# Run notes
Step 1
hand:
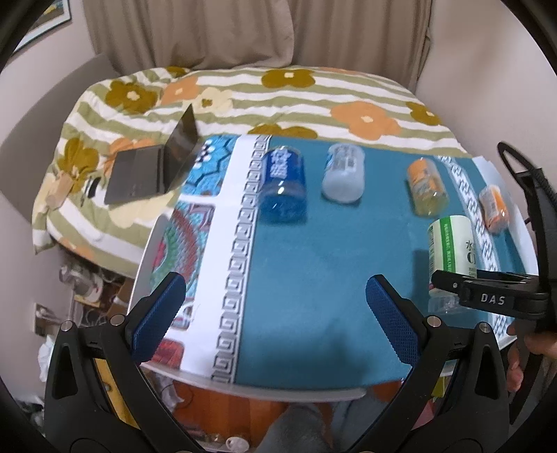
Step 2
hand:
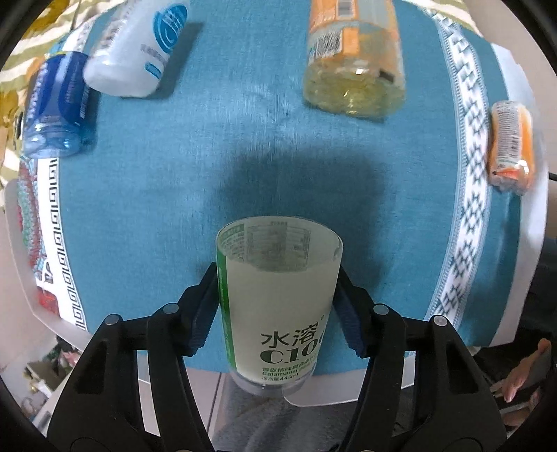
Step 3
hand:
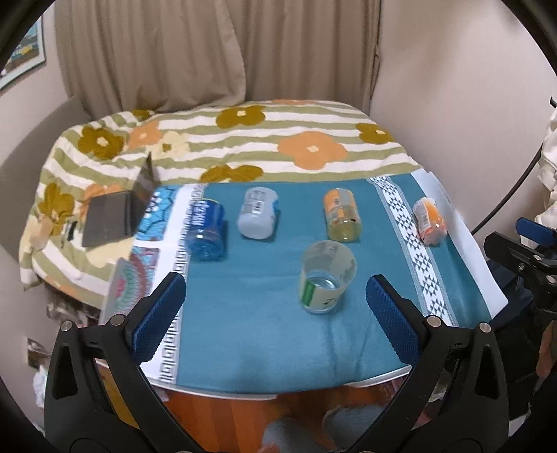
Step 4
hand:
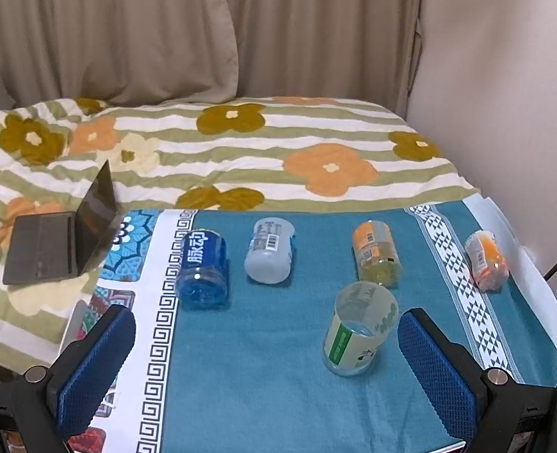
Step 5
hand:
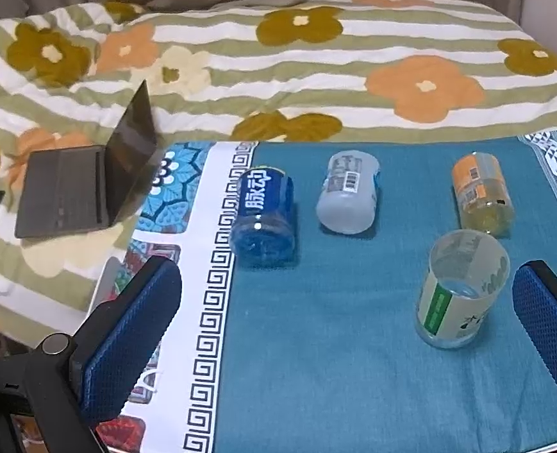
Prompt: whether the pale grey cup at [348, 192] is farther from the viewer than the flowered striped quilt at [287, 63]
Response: no

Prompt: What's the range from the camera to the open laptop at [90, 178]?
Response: 80.9 cm

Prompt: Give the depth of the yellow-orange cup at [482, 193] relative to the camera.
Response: 36.0 cm

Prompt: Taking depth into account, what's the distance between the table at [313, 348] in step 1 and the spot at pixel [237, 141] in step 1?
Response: 35.9 cm

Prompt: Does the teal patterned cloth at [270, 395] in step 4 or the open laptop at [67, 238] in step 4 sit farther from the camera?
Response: the open laptop

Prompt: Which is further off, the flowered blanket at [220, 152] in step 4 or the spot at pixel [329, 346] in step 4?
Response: the flowered blanket at [220, 152] in step 4

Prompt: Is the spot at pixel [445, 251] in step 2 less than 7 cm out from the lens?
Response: no

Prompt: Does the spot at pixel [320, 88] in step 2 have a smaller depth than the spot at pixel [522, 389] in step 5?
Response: yes

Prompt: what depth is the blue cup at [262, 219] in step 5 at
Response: 37.2 cm

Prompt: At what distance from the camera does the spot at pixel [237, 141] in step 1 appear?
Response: 38.6 cm

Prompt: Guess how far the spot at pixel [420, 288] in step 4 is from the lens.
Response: 42.1 cm

